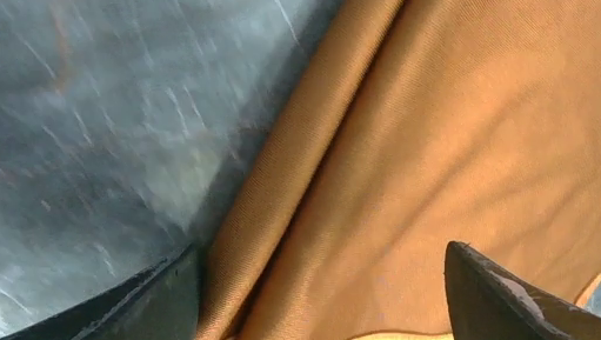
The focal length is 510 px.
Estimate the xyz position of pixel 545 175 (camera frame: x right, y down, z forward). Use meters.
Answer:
(0.108, 0.003, 0.218)

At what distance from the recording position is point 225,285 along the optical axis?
0.15m

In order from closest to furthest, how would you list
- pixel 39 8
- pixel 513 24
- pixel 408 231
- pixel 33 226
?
pixel 39 8
pixel 33 226
pixel 513 24
pixel 408 231

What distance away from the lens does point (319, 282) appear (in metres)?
0.16

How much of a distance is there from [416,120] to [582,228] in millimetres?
158

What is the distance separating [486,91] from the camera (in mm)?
171

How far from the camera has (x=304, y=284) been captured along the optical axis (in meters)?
0.16

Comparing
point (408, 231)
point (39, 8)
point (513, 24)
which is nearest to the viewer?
point (39, 8)

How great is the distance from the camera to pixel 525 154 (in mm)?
202

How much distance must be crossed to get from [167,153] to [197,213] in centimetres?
2.1

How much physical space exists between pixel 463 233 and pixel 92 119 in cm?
15.2

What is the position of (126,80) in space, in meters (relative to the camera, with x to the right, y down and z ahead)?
(-0.040, -0.020, 0.119)

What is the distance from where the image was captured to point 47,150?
118 mm

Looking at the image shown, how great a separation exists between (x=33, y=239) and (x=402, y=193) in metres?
0.11

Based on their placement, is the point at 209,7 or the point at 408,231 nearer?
the point at 209,7

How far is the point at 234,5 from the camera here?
123 millimetres

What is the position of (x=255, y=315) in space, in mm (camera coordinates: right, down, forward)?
(-14, 46, 161)

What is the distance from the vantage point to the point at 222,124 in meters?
0.14

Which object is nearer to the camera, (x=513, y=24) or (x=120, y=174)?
(x=120, y=174)

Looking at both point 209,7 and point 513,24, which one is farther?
point 513,24

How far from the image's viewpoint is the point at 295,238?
155mm

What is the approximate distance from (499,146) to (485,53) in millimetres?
44

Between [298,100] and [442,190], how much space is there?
7.5 centimetres
